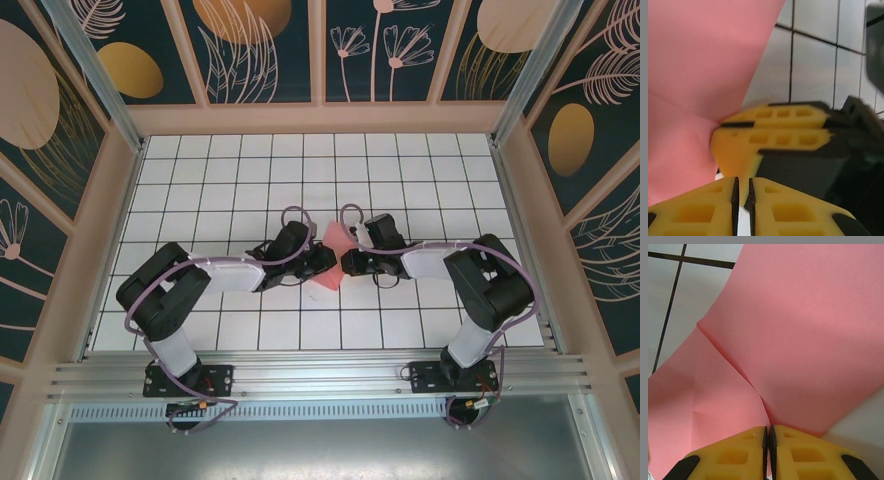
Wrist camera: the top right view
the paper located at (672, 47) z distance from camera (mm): 118
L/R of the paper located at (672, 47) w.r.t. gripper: left
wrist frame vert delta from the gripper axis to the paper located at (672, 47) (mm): 45 up
